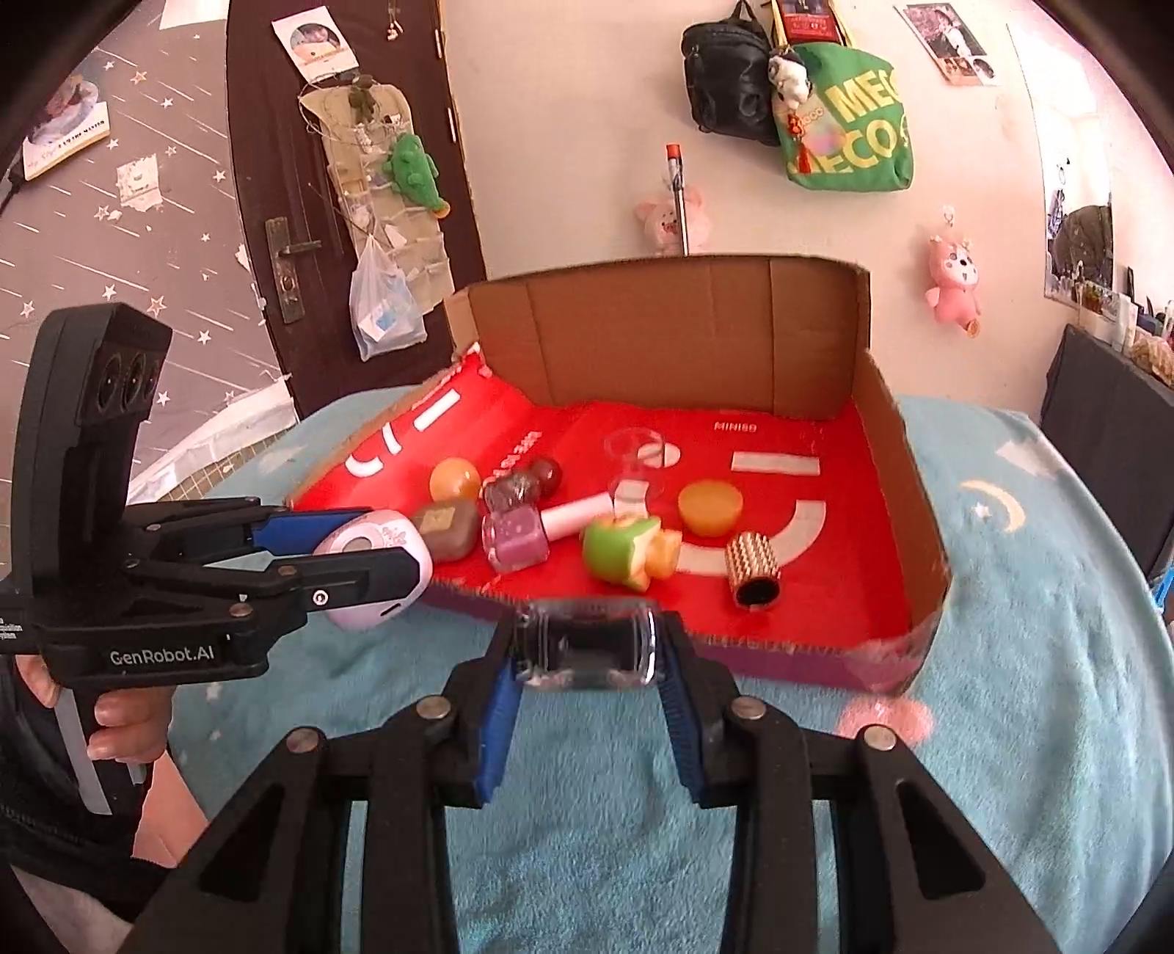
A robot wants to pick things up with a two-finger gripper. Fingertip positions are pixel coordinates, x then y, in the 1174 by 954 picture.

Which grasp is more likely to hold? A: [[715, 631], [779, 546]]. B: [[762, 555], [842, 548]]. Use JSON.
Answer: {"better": "A", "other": "finger_hits_object"}

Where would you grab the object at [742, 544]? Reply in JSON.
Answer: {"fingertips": [[705, 587], [791, 578]]}

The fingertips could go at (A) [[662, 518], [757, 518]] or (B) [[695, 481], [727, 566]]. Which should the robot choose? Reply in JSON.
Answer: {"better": "A", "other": "blocked"}

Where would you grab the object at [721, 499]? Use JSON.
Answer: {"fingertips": [[660, 517], [759, 519]]}

